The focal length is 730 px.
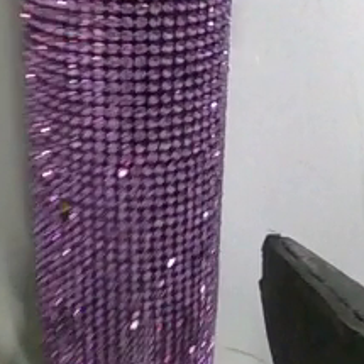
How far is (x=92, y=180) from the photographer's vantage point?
134 millimetres

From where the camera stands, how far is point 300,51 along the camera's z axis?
0.567 ft

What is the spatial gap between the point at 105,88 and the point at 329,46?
0.229 ft

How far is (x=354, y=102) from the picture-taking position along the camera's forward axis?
183mm

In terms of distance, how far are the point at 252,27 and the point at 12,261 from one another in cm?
8.3

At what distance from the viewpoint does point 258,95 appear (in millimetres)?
176

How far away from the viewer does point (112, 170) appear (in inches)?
5.22

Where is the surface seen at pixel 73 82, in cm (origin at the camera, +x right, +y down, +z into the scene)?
(-1.9, -1.7, 12.6)

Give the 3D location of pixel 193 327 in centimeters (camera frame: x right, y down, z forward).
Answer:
(0.2, 3.1, 15.8)

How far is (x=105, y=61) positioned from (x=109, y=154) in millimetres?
17

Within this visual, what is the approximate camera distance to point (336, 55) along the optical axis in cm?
17.5

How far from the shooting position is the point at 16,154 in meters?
0.170

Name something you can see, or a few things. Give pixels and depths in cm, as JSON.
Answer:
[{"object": "purple glitter microphone", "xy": [127, 16], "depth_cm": 12.1}]

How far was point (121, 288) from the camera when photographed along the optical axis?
0.479ft
